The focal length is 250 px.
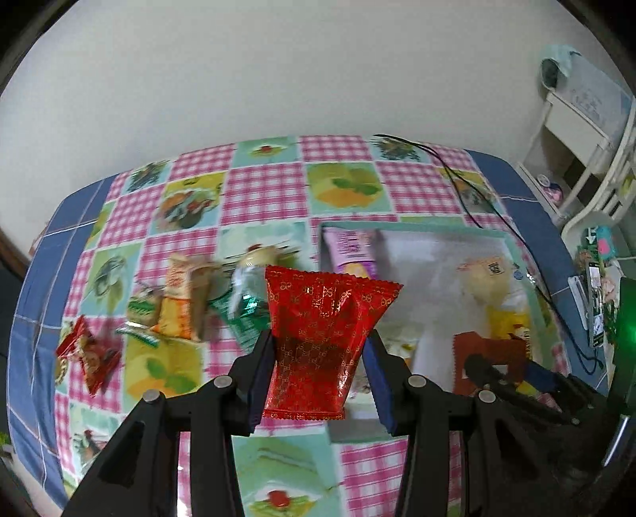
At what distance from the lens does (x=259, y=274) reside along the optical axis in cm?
21.4

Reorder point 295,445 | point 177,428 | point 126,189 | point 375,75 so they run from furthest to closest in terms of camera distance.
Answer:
point 126,189
point 375,75
point 295,445
point 177,428

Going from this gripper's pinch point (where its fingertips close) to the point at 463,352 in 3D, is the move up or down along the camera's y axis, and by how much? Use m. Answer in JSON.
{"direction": "down", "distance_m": 0.028}

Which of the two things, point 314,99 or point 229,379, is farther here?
point 314,99

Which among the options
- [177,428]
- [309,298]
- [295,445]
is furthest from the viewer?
[295,445]

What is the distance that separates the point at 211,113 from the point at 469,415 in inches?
19.93

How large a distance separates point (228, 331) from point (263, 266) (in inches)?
3.07

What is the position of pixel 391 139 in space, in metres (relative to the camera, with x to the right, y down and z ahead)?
(0.148, -0.265, 0.415)

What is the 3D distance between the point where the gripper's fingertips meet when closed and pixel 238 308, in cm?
8.4

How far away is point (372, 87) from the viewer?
0.343 m

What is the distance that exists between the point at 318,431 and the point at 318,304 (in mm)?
155

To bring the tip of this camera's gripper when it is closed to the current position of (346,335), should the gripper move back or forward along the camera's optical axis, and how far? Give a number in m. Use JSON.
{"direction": "back", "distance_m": 0.021}

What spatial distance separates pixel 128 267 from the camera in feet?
0.885

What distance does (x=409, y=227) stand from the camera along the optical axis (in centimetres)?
28.2

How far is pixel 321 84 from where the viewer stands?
1.099 ft

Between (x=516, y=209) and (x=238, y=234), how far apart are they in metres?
0.504

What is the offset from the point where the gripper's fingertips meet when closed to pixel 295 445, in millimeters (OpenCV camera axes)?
(-19, 121, 51)

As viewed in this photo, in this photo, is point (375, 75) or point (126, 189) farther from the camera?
point (126, 189)

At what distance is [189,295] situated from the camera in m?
0.217

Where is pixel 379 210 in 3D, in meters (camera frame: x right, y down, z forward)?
(0.085, -0.087, 0.321)

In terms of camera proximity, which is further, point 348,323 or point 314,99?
point 314,99

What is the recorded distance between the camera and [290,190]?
0.333 m

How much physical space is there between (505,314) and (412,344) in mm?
124

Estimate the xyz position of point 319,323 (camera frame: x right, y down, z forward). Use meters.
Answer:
(0.001, 0.022, 0.108)

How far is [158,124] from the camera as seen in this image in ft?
1.092

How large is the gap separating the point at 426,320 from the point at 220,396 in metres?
0.231

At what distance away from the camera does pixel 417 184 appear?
1.151 feet
